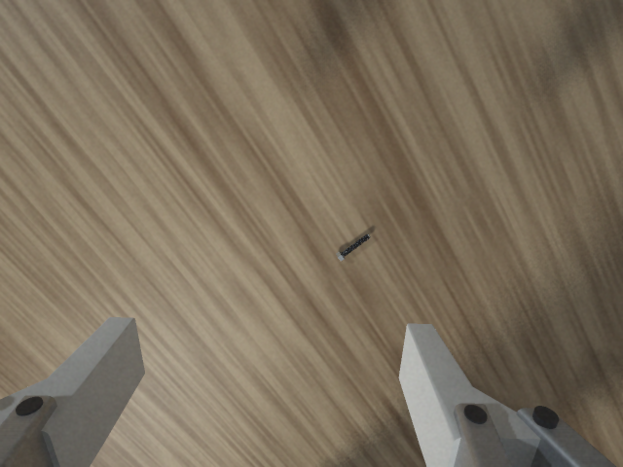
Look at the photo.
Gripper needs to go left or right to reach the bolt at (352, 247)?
Right
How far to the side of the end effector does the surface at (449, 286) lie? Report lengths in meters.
0.085 meters to the right
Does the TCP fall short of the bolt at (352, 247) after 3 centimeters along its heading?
Yes
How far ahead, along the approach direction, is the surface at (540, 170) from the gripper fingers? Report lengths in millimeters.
74 millimeters
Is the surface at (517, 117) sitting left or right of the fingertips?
Right
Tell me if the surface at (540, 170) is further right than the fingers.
Yes
